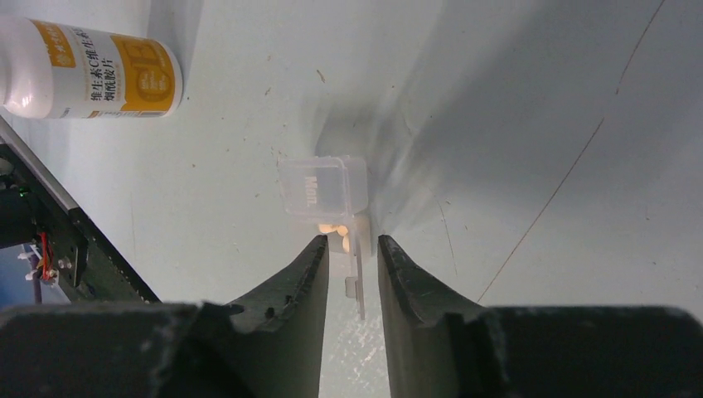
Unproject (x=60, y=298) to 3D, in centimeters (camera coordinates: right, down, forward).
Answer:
(-35.7, 12.0, 42.9)

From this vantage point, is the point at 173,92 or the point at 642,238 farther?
the point at 173,92

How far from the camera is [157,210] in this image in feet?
0.93

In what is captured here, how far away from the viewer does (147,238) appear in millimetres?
299

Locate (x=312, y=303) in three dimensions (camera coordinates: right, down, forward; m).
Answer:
(-0.011, 0.026, 0.091)

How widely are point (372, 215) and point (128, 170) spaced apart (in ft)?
0.76

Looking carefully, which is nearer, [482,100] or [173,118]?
[482,100]

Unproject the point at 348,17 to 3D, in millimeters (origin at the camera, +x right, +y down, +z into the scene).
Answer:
(-3, -85, 165)

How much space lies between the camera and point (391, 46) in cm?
15.7

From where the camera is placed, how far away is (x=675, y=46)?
110mm

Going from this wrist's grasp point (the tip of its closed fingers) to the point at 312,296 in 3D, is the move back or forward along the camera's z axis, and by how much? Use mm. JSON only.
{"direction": "back", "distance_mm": 58}

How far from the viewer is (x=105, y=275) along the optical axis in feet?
1.16

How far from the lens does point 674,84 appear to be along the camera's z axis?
0.11 metres

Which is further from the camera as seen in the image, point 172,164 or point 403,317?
point 172,164

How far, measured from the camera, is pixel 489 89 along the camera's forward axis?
140mm

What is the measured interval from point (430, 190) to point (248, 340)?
12.8 centimetres

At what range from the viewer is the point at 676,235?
0.390 ft

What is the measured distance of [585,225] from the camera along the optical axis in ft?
0.43

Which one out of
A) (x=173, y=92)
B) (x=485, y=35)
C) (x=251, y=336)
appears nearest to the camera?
(x=251, y=336)

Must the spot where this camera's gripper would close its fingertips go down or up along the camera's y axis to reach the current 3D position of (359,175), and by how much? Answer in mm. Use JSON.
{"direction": "up", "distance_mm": 29}

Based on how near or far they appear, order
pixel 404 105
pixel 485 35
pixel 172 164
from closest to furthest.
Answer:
pixel 485 35 < pixel 404 105 < pixel 172 164

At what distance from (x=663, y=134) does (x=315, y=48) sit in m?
0.15

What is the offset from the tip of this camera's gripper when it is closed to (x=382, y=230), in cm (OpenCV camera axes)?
(1.5, -0.2, 2.9)

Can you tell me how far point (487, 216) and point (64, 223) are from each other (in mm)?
415

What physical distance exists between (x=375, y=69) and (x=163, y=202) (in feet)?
0.67

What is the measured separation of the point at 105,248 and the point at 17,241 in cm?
12.2

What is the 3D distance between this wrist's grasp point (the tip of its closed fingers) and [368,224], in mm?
33
